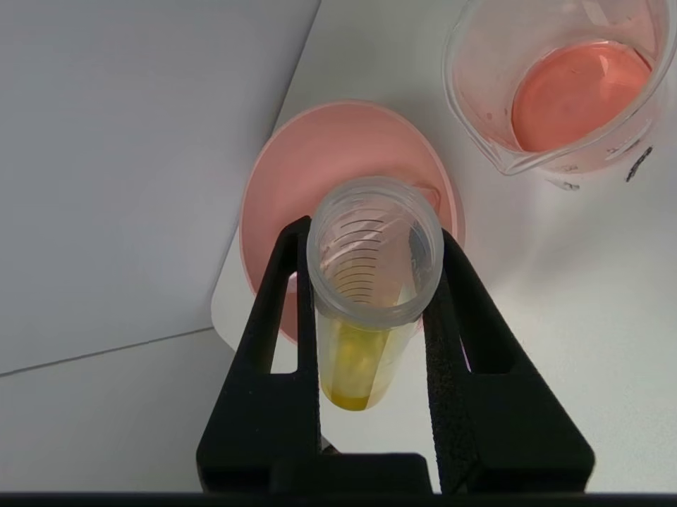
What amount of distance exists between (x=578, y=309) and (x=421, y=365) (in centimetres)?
11.2

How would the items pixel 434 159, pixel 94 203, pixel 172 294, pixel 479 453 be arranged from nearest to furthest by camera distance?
pixel 479 453 → pixel 434 159 → pixel 94 203 → pixel 172 294

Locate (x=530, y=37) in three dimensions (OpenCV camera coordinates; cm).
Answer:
(11.1, -12.5, 26.3)

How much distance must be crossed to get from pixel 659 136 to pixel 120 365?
41.1 cm

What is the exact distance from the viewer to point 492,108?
24.9 centimetres

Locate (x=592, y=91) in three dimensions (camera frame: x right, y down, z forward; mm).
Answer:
(140, -90, 253)

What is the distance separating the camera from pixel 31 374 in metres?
0.32

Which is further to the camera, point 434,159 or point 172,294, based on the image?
point 172,294

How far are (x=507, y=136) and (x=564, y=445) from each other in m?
0.23

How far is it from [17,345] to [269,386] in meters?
0.30

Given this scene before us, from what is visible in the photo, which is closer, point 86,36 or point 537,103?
point 86,36

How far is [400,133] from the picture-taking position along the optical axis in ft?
0.82

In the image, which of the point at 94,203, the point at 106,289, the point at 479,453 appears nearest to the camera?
the point at 479,453

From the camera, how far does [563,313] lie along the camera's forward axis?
10.68 inches

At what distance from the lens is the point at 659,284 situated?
245 mm

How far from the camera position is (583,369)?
268 mm

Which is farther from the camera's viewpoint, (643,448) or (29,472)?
(29,472)

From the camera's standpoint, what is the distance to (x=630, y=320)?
25.3 centimetres

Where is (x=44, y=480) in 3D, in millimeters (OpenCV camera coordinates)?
(-246, 190, 371)

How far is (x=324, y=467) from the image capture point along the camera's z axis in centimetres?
6.2

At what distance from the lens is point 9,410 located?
31.5cm

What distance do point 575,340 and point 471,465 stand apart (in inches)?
9.20

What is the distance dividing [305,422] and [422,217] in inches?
2.28
